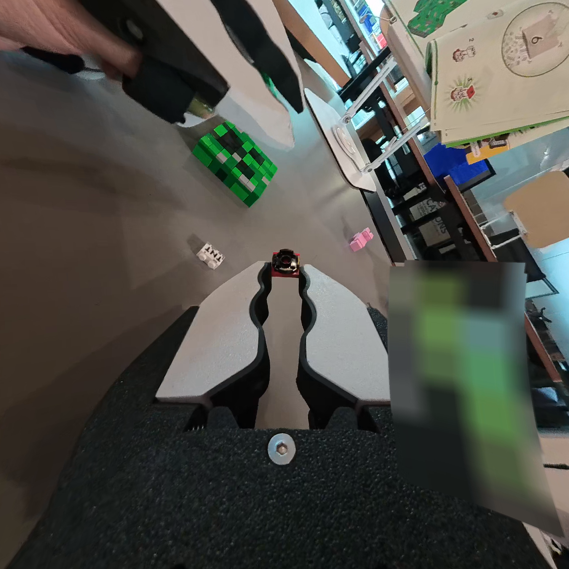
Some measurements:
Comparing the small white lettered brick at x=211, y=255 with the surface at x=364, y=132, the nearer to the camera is the small white lettered brick at x=211, y=255.
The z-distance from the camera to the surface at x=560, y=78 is 312 millimeters.
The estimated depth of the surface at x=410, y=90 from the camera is 2293 millimeters.
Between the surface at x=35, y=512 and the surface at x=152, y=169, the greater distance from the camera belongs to the surface at x=152, y=169.
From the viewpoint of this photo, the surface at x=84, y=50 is 107 millimeters away.
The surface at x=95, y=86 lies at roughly 162 millimeters from the camera.
